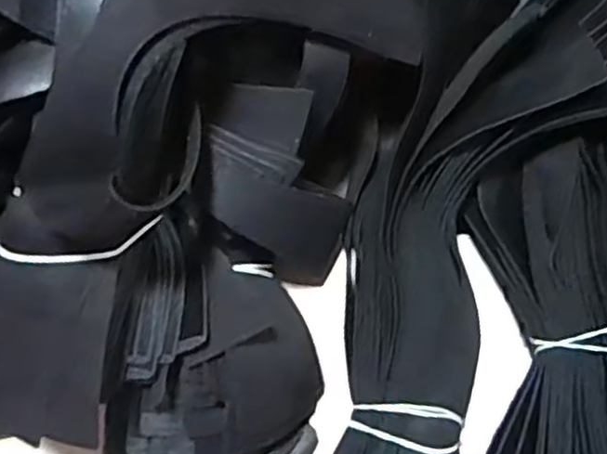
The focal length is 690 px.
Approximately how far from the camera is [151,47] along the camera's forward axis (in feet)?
1.109

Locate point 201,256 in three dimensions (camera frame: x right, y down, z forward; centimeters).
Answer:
(-6.0, 1.7, 44.2)

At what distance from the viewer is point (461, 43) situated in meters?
0.458

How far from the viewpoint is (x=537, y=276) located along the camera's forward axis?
16.69 inches

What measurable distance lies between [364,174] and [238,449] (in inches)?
7.80

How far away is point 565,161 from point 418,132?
10.1 cm

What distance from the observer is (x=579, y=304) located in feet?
1.322

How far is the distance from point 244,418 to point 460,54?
274 mm

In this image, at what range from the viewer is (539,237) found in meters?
0.433

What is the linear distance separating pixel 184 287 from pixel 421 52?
0.205 meters

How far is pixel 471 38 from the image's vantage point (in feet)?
1.520

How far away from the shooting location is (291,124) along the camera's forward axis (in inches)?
16.17

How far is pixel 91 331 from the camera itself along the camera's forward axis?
0.388m

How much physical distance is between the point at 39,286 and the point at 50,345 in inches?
1.21

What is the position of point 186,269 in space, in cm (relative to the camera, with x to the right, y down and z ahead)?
(-6.8, 2.5, 44.0)

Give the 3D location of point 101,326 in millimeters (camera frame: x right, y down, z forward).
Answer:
(-102, 50, 390)

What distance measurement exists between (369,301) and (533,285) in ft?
0.342

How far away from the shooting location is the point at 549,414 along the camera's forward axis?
0.393 metres
